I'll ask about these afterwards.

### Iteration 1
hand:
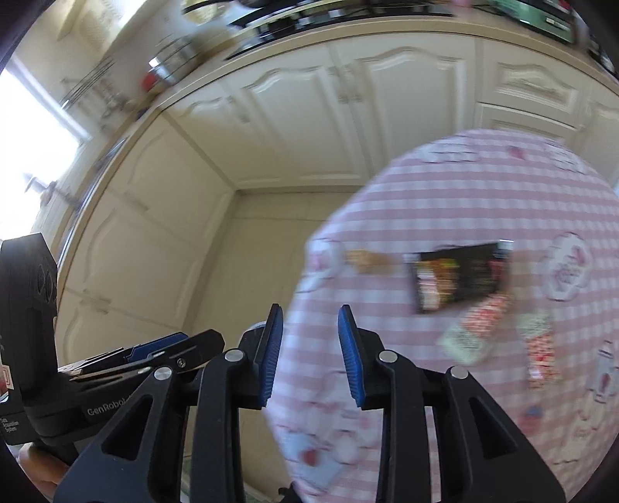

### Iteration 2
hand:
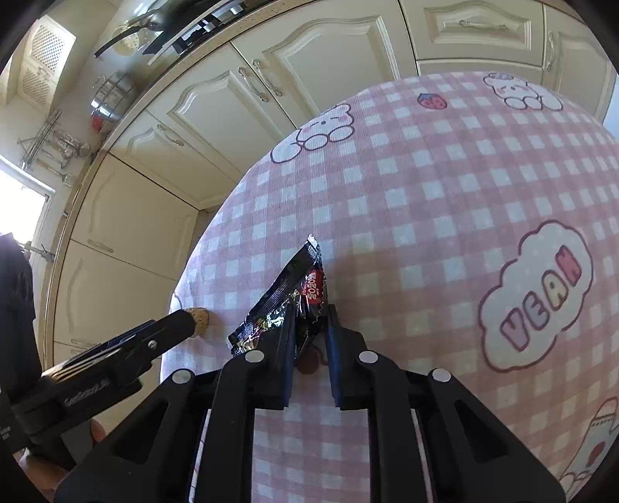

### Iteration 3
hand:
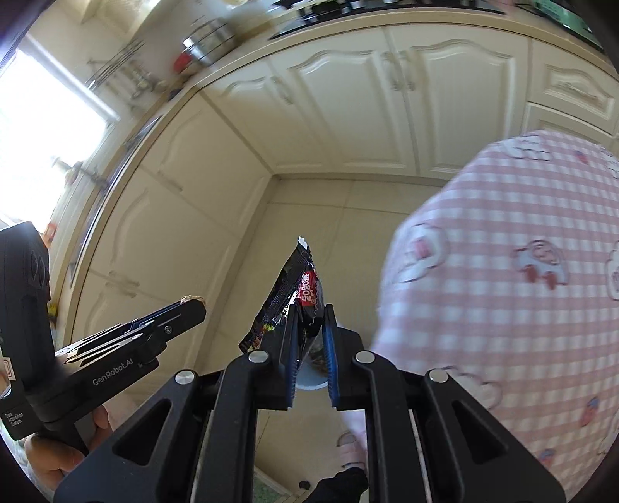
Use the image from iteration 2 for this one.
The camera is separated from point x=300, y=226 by 15.8 cm.
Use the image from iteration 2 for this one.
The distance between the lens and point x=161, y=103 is 55.1 cm.
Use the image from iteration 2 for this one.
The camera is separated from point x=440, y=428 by 4.5 cm.
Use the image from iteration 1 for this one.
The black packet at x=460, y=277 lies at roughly 17.3 cm from the camera.
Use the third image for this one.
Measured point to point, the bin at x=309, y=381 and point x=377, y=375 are 70.3 cm apart.
